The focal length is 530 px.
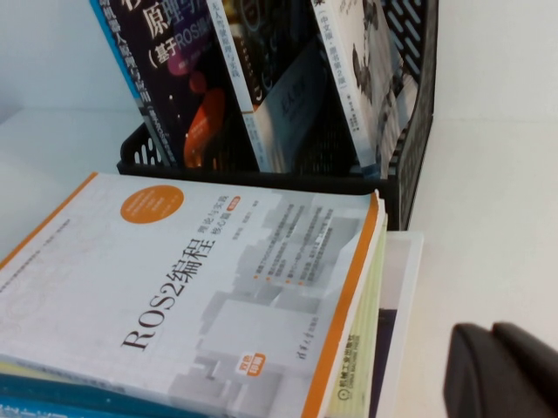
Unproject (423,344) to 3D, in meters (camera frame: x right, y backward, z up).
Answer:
(0.107, -0.389, -0.091)

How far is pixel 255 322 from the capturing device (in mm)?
313

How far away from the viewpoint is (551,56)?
540 millimetres

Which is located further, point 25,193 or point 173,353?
point 25,193

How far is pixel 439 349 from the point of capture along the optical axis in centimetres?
38.5

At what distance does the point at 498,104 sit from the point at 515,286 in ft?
0.844

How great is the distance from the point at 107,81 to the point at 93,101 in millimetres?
35

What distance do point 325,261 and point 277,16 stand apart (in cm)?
26.1

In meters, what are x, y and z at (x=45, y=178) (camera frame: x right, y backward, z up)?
(-0.265, -0.610, 0.048)

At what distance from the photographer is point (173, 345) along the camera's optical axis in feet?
1.006

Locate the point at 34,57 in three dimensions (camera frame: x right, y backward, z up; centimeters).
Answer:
(-34.2, -75.1, 23.0)

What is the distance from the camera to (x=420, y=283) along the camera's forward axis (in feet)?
1.423

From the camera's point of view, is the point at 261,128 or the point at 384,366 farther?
the point at 261,128

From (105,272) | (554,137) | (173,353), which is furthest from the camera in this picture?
(554,137)

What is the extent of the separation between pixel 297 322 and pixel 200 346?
58 millimetres

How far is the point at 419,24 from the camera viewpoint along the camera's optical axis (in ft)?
1.841

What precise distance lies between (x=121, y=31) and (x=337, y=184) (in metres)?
0.203

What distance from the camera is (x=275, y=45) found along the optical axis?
0.486 meters

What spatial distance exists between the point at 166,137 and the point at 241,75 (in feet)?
0.297

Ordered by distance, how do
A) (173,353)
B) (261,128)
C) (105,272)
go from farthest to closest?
1. (261,128)
2. (105,272)
3. (173,353)

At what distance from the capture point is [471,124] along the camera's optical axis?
60.4cm

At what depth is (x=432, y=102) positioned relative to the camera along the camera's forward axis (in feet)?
1.938

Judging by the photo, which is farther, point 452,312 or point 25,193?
point 25,193
